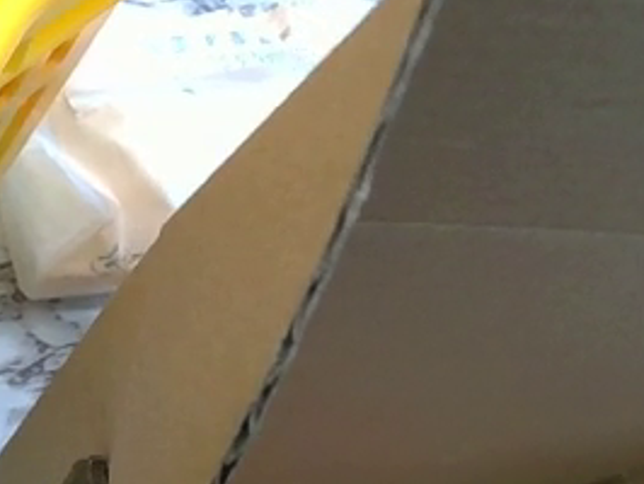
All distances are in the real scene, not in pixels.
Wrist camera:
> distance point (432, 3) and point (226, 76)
Approximately 11.1 in.
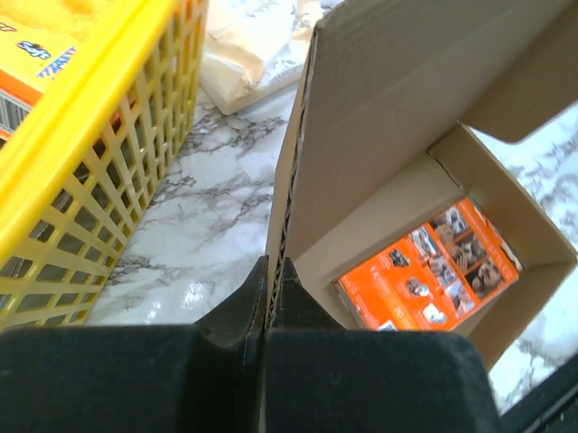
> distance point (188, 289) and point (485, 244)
Approximately 11.7 in.
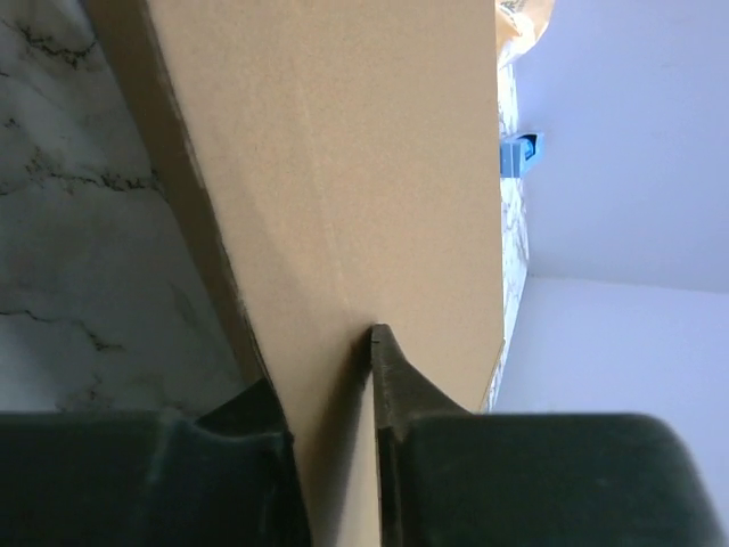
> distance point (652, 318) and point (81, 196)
Approximately 31.5 in.
